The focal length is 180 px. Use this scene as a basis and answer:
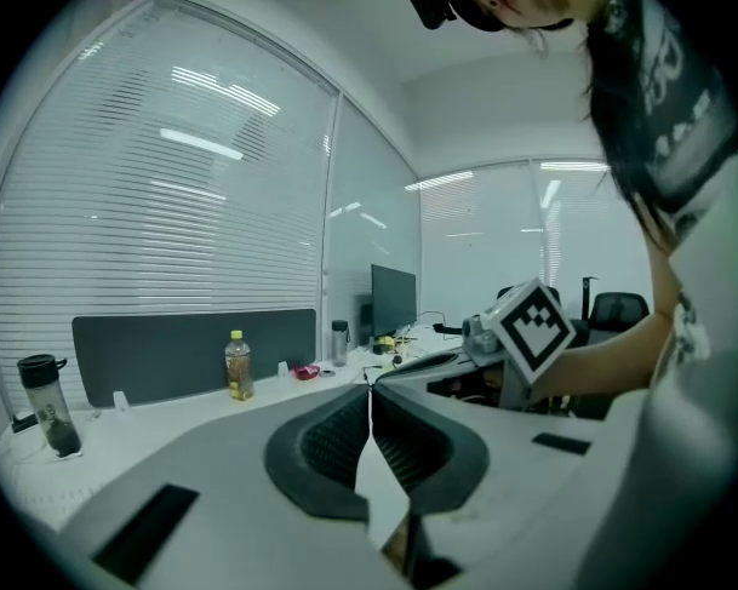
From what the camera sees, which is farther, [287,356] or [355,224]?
[355,224]

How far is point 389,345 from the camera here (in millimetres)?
976

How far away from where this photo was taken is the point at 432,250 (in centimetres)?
179.4

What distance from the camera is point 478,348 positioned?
0.15 m

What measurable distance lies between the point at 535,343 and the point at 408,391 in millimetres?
108

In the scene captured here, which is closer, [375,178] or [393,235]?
[375,178]

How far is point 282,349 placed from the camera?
0.64 m

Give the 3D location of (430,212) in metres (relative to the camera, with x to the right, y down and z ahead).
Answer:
(0.660, -0.877, 1.788)

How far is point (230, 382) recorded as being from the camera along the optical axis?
0.42m

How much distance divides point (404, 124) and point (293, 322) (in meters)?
2.35

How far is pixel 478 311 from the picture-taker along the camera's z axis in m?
1.55

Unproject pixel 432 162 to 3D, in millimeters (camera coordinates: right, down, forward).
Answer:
(713, -1487, 1724)

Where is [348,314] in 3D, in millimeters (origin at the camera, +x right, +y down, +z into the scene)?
(-110, 105, 971)

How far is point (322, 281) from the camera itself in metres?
0.82

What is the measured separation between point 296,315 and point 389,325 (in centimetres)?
53.4

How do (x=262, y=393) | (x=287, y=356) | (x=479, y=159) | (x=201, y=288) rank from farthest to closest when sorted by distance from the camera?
(x=479, y=159)
(x=287, y=356)
(x=262, y=393)
(x=201, y=288)

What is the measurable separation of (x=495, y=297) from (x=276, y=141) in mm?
1882

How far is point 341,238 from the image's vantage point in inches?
35.91

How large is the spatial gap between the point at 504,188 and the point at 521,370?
2.02 meters

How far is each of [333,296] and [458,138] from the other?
7.243ft

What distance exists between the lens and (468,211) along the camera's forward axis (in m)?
1.57

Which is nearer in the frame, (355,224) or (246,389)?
(246,389)

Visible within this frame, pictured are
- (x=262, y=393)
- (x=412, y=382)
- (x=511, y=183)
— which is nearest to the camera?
(x=412, y=382)
